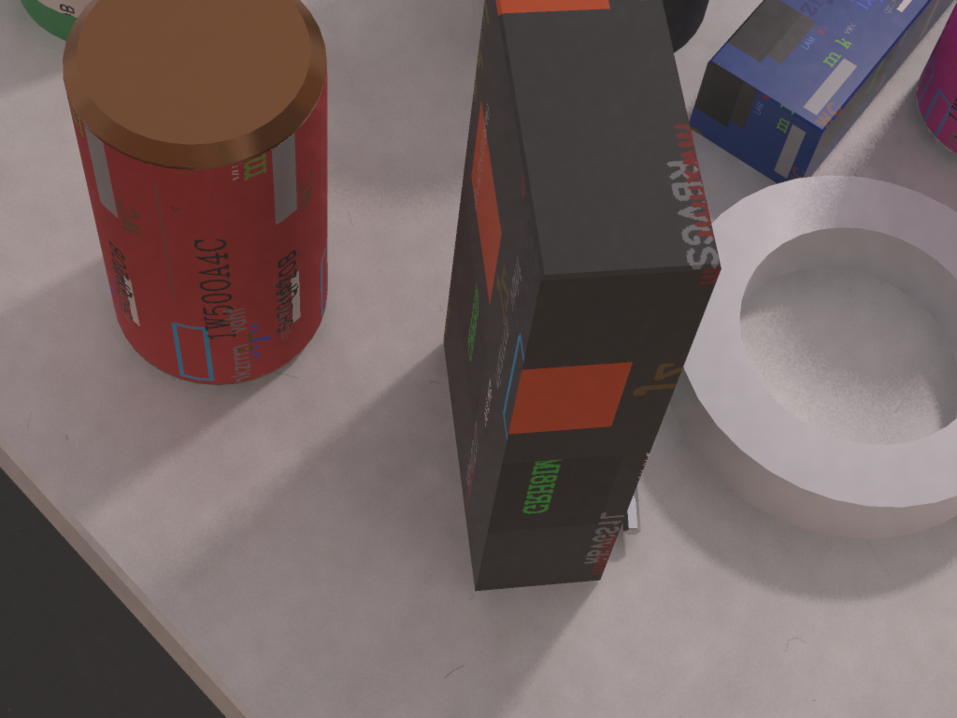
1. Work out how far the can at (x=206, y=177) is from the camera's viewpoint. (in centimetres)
41.2 centimetres
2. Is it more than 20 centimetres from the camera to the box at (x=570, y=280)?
yes
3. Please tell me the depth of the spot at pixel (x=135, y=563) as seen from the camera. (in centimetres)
48.3 centimetres
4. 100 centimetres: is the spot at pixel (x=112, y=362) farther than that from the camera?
no
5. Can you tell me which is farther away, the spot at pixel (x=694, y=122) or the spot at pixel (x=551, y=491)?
the spot at pixel (x=694, y=122)
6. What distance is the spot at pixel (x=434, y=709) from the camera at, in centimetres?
46.9 centimetres
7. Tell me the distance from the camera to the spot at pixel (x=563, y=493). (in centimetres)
43.0 centimetres
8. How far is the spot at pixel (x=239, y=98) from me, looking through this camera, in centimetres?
41.4 centimetres
